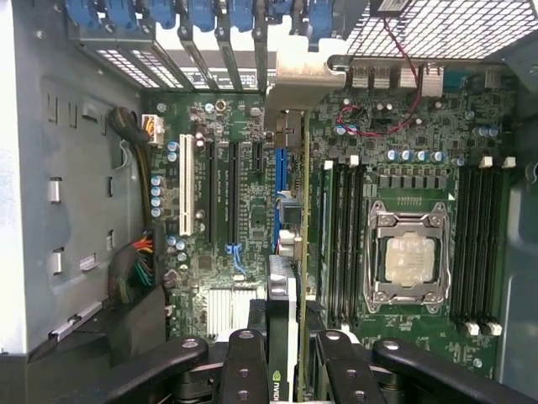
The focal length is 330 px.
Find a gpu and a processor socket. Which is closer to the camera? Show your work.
Gpu: at (283, 332), depth ≈ 12.5 cm
Processor socket: at (408, 257), depth ≈ 29.2 cm
Depths: 12.5 < 29.2
Closer to the camera: gpu
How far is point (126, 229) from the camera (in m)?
0.263
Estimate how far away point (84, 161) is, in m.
0.202
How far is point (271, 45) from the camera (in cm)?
18.7
